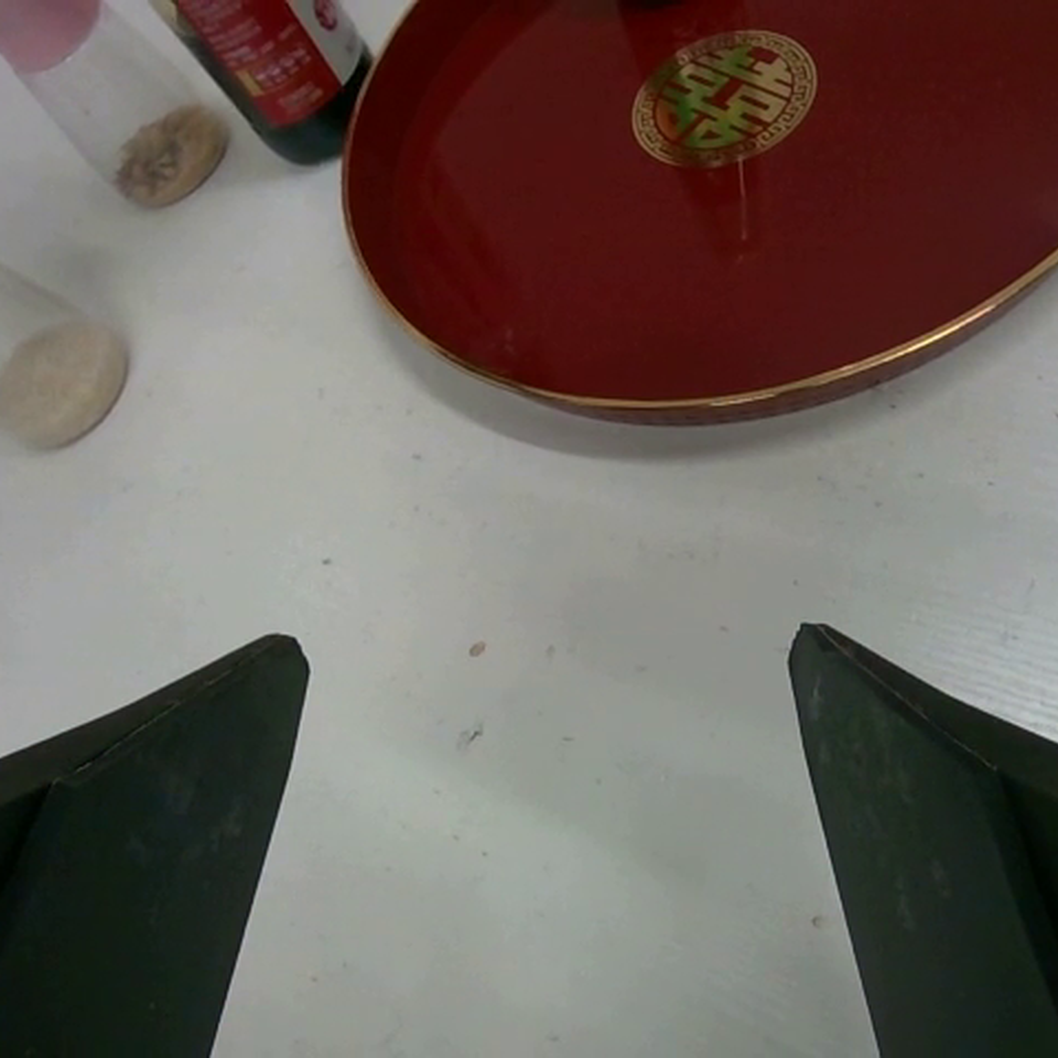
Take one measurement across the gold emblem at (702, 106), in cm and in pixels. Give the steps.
Actual size ≈ 7.0 cm
Opposite edges: (632, 130), (814, 69)
Size in pixels = √((814 − 632)² + (130 − 69)²) = 192 px
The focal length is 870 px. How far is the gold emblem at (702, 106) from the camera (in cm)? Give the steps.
Depth = focal length × actual size / size in pixels = 870 × 7.0 / 192 = 31.7 cm
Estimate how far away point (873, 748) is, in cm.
10.8
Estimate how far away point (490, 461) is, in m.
0.30
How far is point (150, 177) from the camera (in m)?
0.41
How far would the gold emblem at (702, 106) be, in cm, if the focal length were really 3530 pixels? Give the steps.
Depth = focal length × actual size / size in pixels = 3530 × 7.0 / 192 = 128.7 cm
